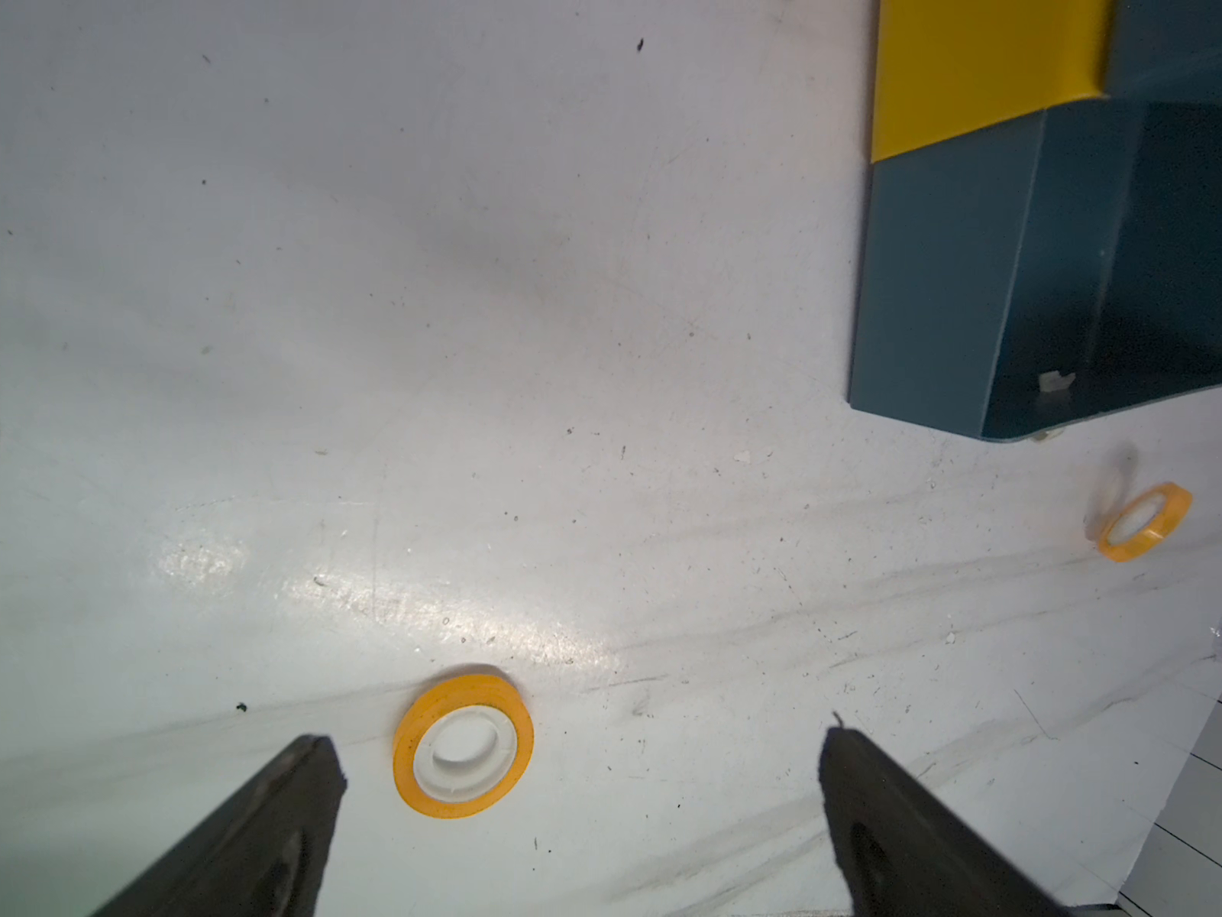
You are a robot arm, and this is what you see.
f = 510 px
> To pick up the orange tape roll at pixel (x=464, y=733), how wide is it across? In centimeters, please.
About 5.5 centimeters
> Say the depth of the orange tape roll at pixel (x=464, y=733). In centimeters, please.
About 20.7 centimeters
